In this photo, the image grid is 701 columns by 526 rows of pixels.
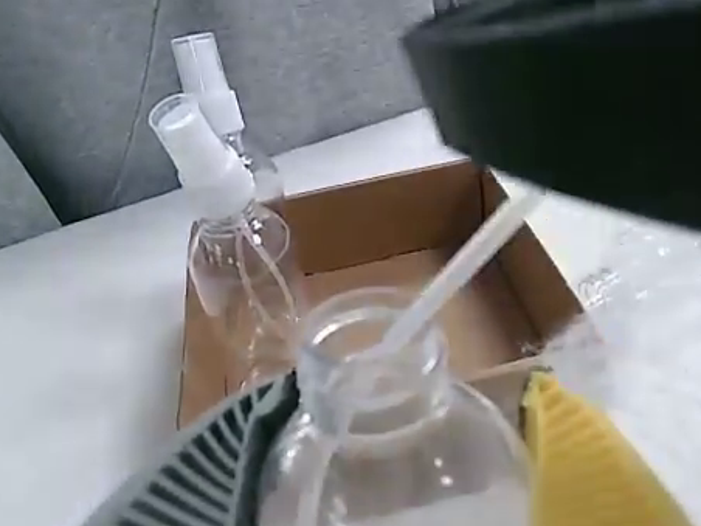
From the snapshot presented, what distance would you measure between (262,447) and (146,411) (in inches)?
10.60

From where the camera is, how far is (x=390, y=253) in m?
0.410

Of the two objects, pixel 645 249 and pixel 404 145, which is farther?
pixel 404 145

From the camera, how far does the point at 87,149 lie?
1.704ft

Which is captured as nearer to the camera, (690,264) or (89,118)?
(690,264)

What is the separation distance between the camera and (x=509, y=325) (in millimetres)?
349

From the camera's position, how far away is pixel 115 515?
0.091m

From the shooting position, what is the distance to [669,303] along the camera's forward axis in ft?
1.056

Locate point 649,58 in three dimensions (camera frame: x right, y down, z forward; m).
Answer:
(0.021, -0.014, 0.048)

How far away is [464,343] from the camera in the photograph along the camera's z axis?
1.128 feet

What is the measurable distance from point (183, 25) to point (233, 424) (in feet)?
1.407

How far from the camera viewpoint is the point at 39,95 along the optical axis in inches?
19.13

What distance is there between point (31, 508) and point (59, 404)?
0.212 feet

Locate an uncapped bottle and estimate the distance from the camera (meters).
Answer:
(374, 494), 0.109 meters

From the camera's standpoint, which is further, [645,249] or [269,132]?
[269,132]

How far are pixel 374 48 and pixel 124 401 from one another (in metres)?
0.318

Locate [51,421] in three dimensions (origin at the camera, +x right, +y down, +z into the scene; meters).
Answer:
(-0.153, 0.081, 0.368)

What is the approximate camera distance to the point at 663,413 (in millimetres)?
278
